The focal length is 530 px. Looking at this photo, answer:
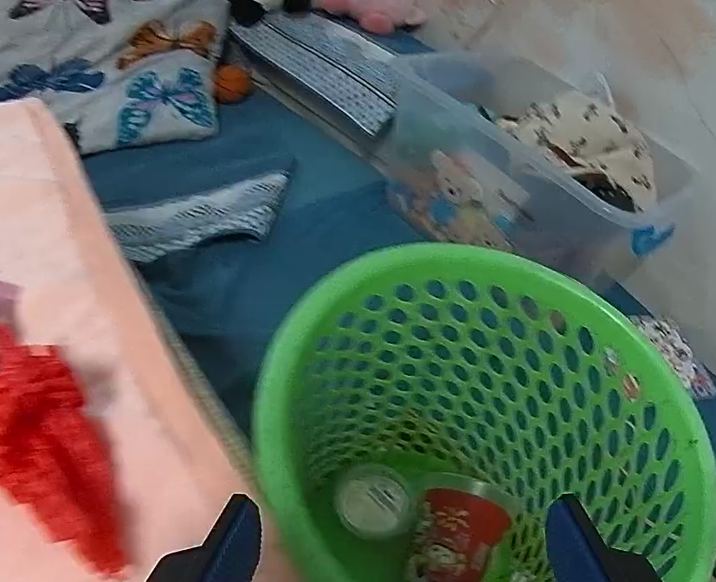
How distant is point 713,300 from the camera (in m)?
0.738

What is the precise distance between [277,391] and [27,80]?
0.977 metres

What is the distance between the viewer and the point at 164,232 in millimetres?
759

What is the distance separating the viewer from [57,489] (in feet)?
0.523

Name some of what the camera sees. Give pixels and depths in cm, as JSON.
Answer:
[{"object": "red trash", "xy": [41, 445], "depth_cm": 17.2}]

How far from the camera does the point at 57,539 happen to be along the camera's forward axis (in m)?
0.152

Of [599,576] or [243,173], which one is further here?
[243,173]

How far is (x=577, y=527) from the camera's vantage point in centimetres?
9.2

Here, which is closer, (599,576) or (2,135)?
(599,576)

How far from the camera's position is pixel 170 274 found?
0.706 meters

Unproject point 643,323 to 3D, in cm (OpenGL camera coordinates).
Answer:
(46.8, -4.2, -78.8)

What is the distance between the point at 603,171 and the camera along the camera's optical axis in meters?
0.652

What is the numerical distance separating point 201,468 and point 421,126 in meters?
0.653

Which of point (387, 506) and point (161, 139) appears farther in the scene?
point (161, 139)

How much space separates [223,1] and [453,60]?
0.577 metres

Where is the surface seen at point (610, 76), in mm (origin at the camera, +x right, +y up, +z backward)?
(406, 371, -767)

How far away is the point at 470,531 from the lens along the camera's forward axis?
37.9 cm

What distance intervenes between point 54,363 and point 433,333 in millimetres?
254
